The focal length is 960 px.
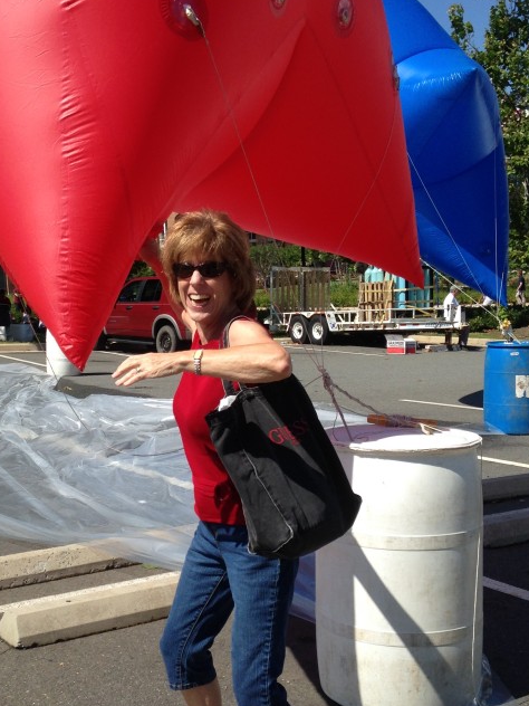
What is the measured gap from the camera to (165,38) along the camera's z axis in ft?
13.0

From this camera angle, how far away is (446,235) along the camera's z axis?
9.26 m

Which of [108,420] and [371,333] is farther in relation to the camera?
[371,333]

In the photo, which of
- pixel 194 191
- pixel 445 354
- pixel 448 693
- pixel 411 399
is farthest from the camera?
pixel 445 354

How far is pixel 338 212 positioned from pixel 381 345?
19318 millimetres

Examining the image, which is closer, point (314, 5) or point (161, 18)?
point (161, 18)

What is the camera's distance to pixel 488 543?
5.97m

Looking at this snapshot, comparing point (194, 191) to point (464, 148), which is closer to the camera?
point (194, 191)

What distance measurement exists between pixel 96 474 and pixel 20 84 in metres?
3.90

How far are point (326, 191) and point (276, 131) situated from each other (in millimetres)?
639

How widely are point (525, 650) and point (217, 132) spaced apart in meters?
2.79

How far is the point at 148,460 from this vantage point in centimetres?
735

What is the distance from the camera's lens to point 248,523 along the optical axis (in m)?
2.66

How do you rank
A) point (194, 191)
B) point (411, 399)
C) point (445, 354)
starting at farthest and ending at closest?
1. point (445, 354)
2. point (411, 399)
3. point (194, 191)

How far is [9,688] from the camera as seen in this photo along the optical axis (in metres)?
3.94

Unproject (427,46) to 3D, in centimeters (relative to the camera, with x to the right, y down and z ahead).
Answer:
(154, -289, 921)

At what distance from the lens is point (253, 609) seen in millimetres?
2764

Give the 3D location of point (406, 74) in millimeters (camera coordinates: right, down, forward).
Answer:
(1278, -2507, 8764)

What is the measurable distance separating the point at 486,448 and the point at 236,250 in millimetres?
7157

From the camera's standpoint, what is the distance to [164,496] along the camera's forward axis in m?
6.54

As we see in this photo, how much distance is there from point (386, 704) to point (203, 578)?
3.78 feet

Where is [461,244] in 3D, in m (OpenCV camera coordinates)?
(1.89, -1.05, 9.36)

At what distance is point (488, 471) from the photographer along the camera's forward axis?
8428 mm
